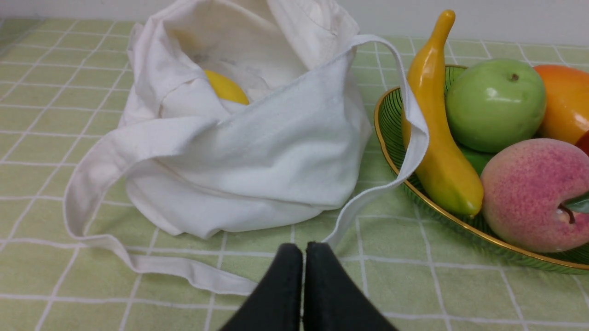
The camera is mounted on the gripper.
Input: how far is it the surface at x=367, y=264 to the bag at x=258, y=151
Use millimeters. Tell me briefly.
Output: Close to 98 mm.
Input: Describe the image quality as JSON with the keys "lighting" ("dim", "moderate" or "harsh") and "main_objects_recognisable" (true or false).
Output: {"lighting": "moderate", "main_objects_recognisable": true}
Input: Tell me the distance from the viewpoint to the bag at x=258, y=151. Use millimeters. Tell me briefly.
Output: Estimated at 248 mm.
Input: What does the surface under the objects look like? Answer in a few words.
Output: Pale green with a white grid pattern
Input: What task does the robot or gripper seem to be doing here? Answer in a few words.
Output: Moving fruit into or out of a bag
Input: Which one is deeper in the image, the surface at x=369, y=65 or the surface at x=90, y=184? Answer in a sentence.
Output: I think the surface at x=369, y=65.
